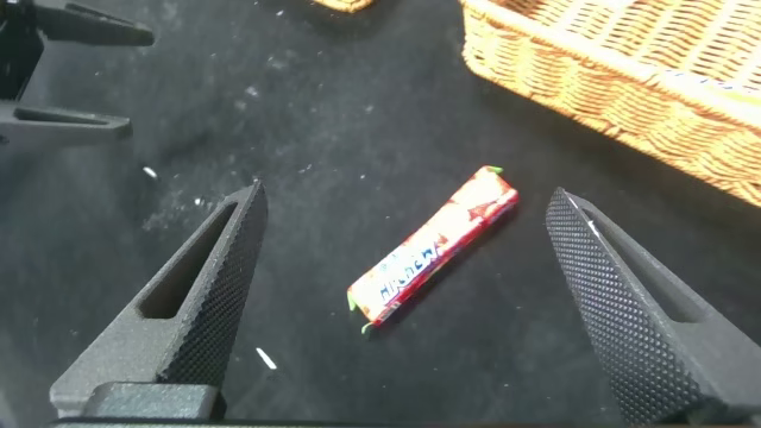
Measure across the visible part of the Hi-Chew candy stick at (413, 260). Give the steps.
Real size ≈ 12.5 cm
Edges: (360, 308), (503, 181)
Size in pixels = √((503 - 360)² + (308 - 181)²) = 191 px
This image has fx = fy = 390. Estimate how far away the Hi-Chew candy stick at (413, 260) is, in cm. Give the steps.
Depth = focal length × real size / size in pixels = 390 × 12.5 / 191 = 25.5 cm
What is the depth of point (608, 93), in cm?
22.7
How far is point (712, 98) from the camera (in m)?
0.184
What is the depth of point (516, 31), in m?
0.229
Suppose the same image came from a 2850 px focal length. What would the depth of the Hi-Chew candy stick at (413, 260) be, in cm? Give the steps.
Depth = focal length × real size / size in pixels = 2850 × 12.5 / 191 = 186.5 cm
